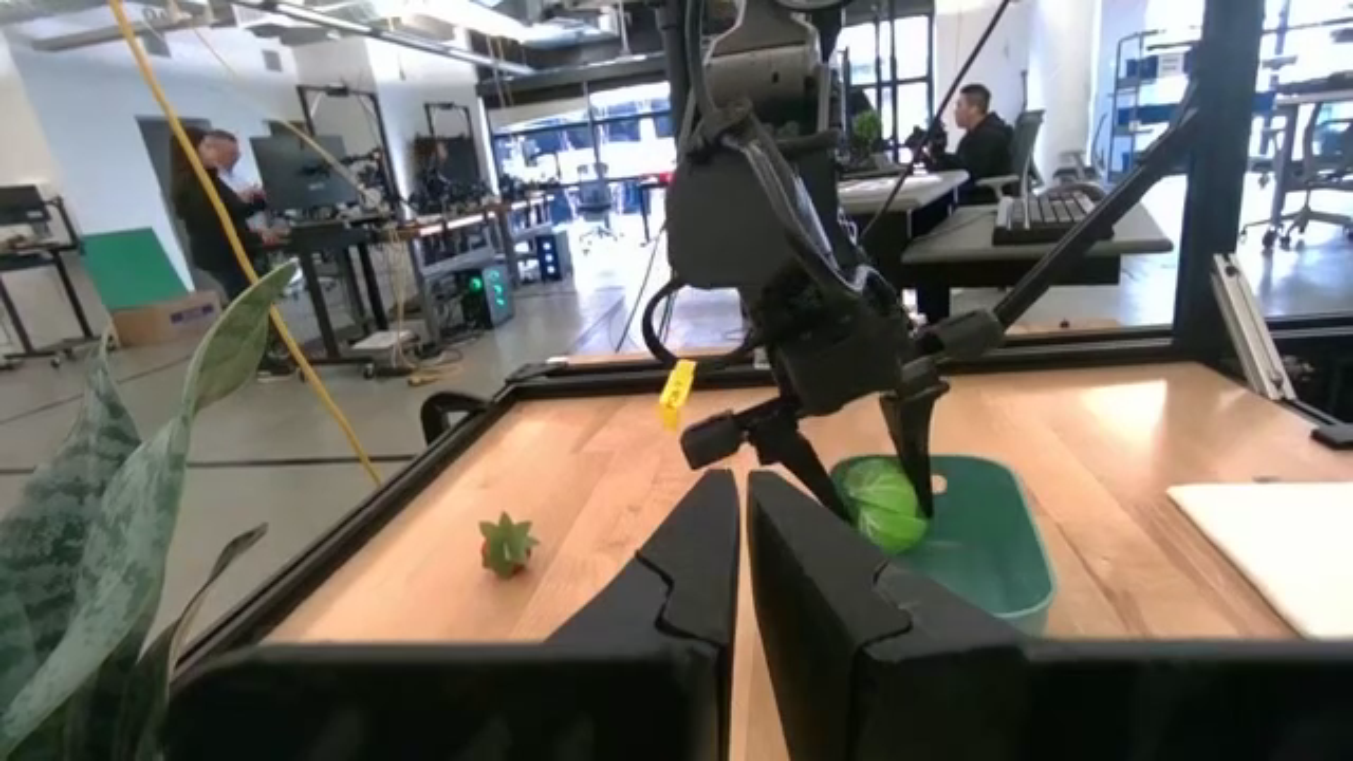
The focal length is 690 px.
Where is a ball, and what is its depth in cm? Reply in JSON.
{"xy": [884, 504], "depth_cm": 37.2}
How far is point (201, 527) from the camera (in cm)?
259.4
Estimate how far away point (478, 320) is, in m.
4.741
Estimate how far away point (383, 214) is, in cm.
432.0
